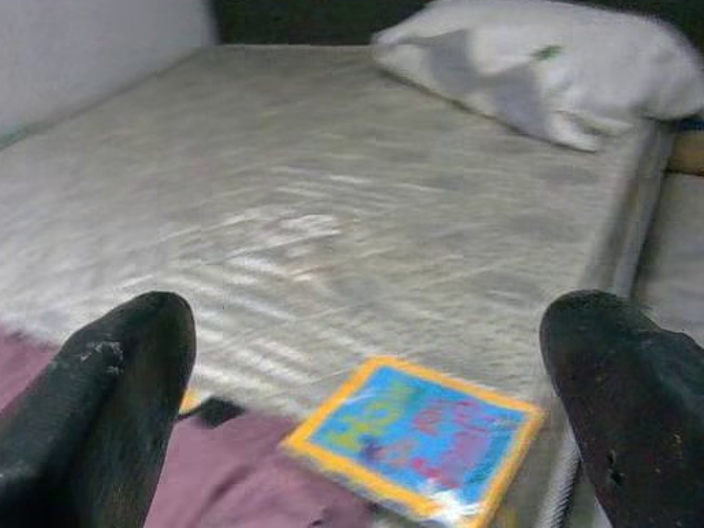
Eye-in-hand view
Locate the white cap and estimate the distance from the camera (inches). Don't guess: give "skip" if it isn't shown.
skip
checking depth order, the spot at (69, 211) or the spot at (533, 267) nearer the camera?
the spot at (533, 267)
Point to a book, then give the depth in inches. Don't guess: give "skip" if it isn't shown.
(421, 443), 19.6 in
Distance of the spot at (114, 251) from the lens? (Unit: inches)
around 34.3 in
